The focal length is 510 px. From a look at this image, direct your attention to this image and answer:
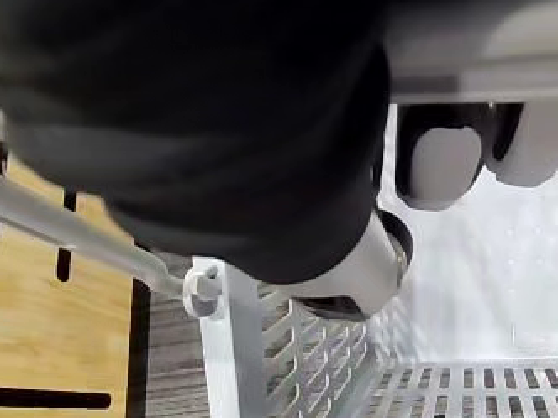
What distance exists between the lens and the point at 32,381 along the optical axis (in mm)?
548

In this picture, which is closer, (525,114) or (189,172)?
(189,172)

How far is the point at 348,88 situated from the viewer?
0.206 ft

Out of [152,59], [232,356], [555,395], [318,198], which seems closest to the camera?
[152,59]

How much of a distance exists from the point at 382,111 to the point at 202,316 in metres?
0.173

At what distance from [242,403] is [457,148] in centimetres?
18.5

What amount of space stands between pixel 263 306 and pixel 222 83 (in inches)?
8.28

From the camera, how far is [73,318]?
0.621m

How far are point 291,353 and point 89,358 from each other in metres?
0.435

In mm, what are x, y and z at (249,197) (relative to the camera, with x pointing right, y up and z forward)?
(-4, 1, 67)

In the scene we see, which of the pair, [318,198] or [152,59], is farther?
[318,198]

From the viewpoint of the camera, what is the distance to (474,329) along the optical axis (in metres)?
0.381

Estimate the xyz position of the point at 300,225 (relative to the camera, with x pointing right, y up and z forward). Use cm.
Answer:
(0.3, -0.3, 7.9)

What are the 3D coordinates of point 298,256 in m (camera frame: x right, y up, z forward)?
(0.004, -0.008, 0.089)

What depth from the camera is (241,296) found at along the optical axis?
0.788ft

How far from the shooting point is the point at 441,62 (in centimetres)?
7.3

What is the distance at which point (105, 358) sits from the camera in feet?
2.165

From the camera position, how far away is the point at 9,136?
65 millimetres

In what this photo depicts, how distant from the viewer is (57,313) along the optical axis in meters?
0.602

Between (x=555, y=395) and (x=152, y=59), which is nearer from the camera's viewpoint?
(x=152, y=59)

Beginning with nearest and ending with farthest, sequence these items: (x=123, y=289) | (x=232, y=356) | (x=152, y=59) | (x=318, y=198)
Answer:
(x=152, y=59) < (x=318, y=198) < (x=232, y=356) < (x=123, y=289)

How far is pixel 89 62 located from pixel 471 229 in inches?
14.04

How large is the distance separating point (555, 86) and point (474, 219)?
311 mm
